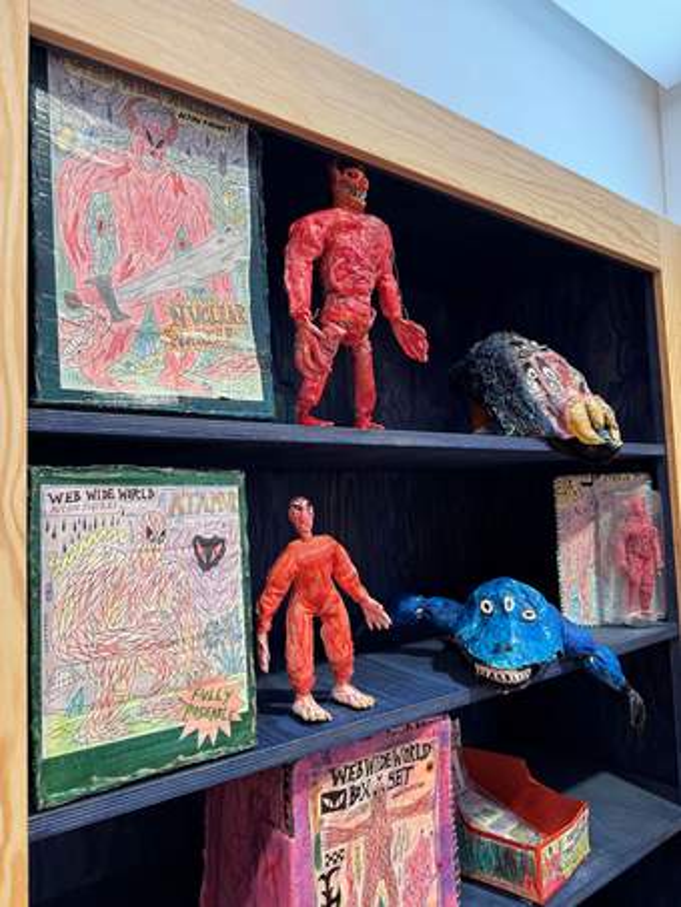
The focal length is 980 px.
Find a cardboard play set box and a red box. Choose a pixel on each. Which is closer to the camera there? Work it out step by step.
Cardboard play set box: pixel (339, 827), depth ~ 115.3 cm
Red box: pixel (515, 825), depth ~ 142.9 cm
Compare the depths: 115.3 < 142.9
Answer: cardboard play set box
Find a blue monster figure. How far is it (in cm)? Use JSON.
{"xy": [515, 637], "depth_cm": 131.5}
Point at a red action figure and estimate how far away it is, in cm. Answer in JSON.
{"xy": [345, 295], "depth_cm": 123.8}
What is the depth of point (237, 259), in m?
1.095
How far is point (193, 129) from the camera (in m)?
1.073
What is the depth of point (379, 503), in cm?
163.8
